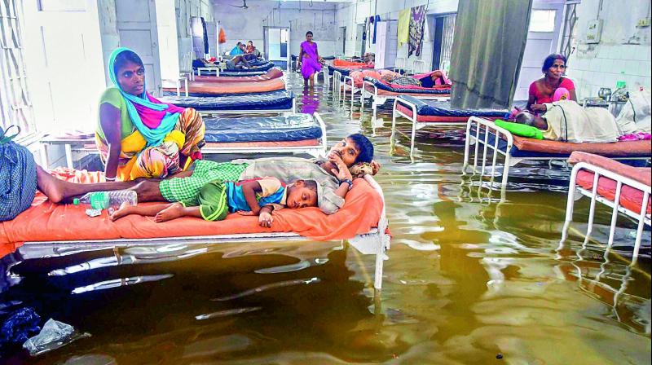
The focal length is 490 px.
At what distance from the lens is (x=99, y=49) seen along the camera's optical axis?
5207mm

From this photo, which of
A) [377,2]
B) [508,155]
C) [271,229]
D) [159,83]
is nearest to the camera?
[271,229]

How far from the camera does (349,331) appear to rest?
258 cm

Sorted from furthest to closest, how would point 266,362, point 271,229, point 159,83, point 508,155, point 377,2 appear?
point 377,2 > point 159,83 > point 508,155 > point 271,229 > point 266,362

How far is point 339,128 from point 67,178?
5301 mm

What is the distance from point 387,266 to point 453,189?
2.02m

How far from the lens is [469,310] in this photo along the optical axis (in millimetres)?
2793

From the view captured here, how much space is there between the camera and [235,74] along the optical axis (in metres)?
11.3

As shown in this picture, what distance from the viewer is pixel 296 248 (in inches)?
140

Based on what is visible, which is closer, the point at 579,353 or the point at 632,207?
the point at 579,353

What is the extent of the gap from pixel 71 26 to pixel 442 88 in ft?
21.1

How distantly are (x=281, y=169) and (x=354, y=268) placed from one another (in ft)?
2.73

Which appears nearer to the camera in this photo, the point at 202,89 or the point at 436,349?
the point at 436,349

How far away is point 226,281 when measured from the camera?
3094mm

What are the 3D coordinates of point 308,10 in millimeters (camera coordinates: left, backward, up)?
(837, -23375, 8199)

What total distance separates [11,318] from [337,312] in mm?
1683

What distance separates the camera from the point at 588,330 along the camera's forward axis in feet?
8.57

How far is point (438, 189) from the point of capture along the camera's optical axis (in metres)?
5.03

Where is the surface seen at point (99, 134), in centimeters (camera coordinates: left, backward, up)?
(156, -338, 33)

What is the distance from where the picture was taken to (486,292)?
2.98m

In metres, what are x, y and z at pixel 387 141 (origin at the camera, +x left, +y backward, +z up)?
(-0.92, -7.35, 0.62)

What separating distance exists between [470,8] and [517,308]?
3811mm

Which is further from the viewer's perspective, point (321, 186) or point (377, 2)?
point (377, 2)
